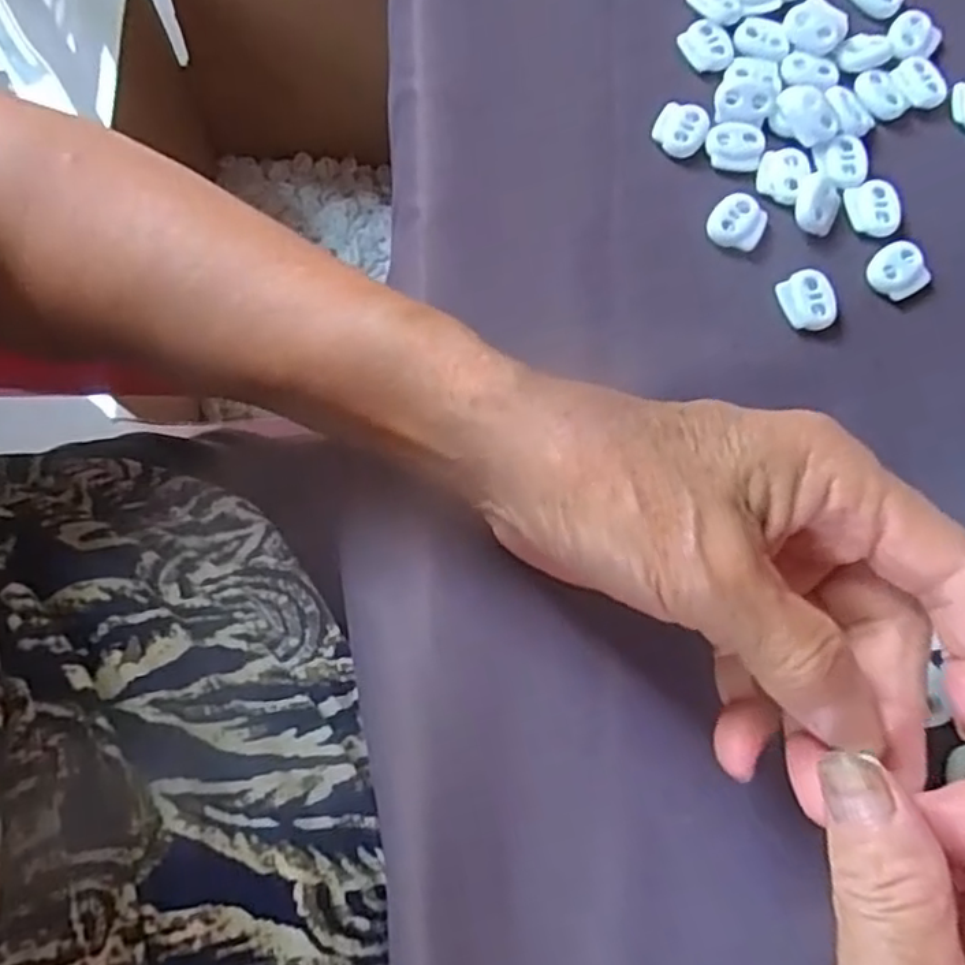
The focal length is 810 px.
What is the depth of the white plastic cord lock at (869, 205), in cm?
30.3
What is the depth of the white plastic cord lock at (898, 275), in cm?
29.5
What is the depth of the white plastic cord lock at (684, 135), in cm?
31.1
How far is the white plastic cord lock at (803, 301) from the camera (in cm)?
29.1
